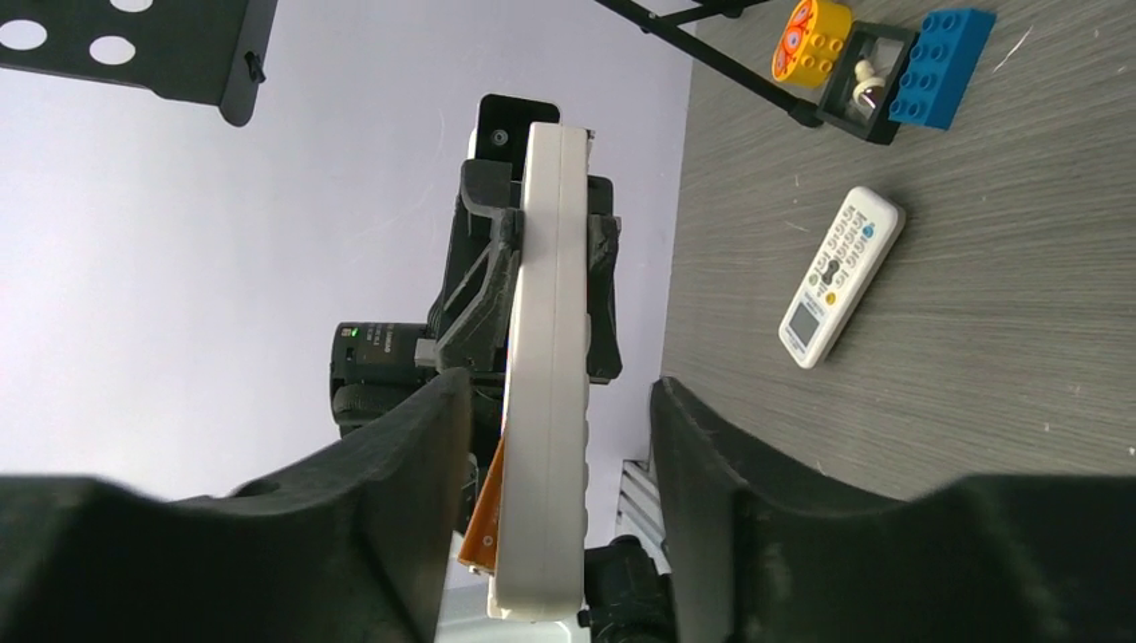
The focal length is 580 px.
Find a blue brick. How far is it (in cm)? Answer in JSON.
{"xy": [957, 30], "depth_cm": 32.9}
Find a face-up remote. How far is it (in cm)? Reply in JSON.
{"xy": [866, 228], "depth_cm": 37.8}
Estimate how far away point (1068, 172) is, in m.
0.28
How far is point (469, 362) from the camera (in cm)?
21.4
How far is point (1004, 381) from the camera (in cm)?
30.2
